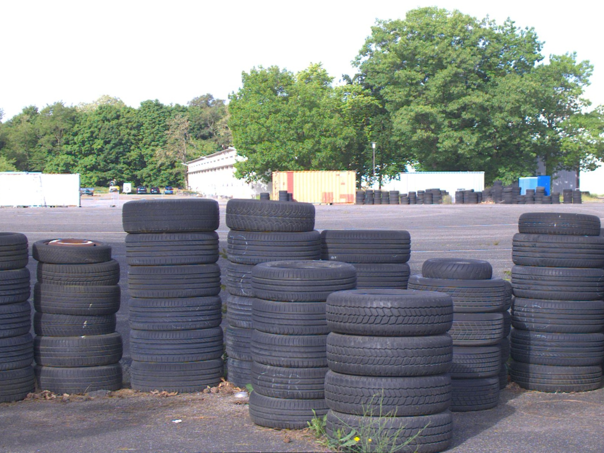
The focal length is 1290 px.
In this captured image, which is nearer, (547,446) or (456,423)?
(456,423)

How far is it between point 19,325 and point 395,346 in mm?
2996

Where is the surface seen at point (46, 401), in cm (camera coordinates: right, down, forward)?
(-170, 116, 862)

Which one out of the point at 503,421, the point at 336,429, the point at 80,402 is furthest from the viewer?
the point at 80,402

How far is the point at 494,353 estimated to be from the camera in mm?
8049

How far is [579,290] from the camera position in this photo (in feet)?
28.7

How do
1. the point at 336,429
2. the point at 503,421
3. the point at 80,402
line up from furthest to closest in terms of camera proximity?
the point at 80,402
the point at 503,421
the point at 336,429

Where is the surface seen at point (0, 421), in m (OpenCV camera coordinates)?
(-1.89, 1.21, 8.07)

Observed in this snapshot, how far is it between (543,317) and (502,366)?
2.70ft

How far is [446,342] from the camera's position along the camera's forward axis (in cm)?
667

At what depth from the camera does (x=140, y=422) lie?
797 centimetres

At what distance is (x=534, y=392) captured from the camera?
29.1 ft

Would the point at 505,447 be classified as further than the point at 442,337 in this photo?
Yes

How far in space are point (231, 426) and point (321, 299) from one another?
113 cm

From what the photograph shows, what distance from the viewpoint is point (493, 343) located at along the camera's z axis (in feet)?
26.3

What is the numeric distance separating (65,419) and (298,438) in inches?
64.7

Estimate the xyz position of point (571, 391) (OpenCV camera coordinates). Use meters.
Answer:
(1.81, 1.10, 8.73)

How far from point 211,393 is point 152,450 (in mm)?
1680

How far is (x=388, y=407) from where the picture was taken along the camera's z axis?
6.40 metres

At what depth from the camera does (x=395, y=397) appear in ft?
21.5

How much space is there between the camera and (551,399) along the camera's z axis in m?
8.79

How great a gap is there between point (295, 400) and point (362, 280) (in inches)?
65.5

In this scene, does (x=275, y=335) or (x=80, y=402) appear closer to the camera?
(x=275, y=335)
